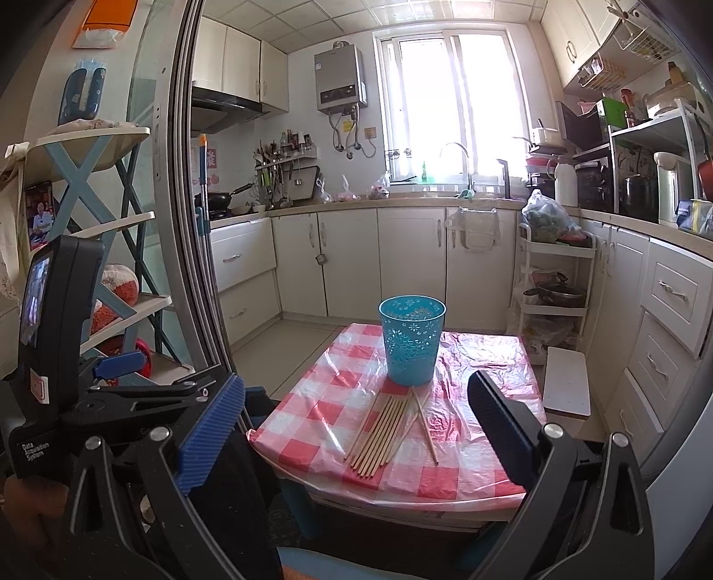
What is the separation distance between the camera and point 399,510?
0.951ft

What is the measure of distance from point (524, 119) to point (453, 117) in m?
0.545

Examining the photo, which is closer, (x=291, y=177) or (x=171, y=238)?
(x=171, y=238)

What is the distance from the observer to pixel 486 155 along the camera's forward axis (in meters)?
1.590

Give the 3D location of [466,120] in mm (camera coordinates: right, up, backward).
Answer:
(789, 1286, -1547)

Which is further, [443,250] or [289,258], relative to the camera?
[289,258]

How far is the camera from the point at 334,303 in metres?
1.735

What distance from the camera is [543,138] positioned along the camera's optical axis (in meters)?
1.159

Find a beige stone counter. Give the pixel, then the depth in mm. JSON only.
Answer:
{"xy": [401, 203], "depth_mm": 1363}

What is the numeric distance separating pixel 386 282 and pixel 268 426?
121.0 centimetres

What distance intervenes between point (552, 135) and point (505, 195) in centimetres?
54.7

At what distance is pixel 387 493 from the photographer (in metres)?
0.306

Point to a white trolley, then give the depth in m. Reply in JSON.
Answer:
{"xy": [554, 286], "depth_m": 1.038}

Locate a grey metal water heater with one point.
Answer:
(341, 78)

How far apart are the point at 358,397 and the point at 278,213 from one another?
143.2 cm

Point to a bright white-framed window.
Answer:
(450, 108)

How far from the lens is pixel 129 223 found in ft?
1.058

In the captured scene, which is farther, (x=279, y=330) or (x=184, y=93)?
(x=279, y=330)

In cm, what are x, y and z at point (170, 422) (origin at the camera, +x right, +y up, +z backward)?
(-9.3, -6.1, -10.3)

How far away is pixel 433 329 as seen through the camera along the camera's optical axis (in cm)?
49.0

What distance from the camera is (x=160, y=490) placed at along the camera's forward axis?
41 mm
